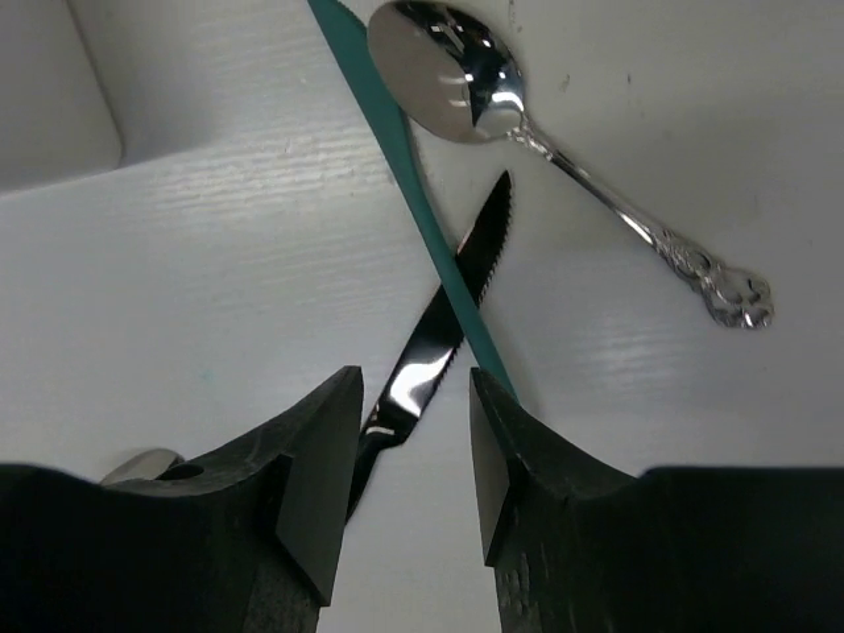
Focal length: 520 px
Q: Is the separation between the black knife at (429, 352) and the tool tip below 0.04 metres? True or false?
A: false
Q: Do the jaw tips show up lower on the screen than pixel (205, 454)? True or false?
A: False.
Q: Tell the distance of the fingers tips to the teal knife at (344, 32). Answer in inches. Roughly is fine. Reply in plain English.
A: The straight-line distance between the gripper tips and the teal knife at (344, 32) is 4 inches.
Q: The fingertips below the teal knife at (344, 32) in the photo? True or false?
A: True.
